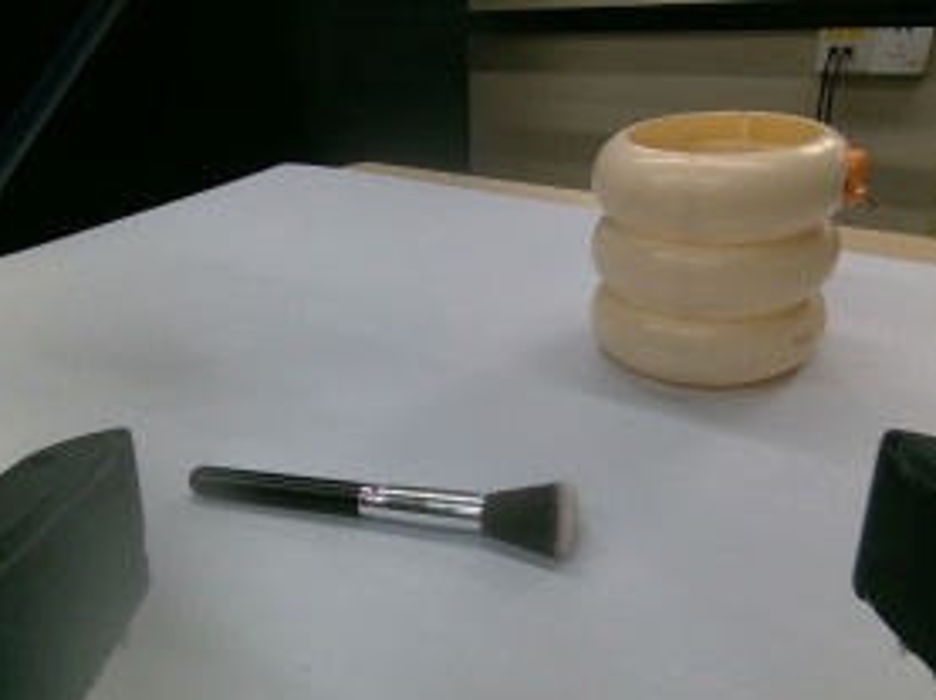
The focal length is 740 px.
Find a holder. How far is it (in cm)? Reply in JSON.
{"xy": [721, 248], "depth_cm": 28.3}
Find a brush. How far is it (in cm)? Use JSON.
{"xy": [386, 505], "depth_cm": 25.9}
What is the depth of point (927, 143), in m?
1.29
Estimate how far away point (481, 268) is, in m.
0.46
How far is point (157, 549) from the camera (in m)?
0.26
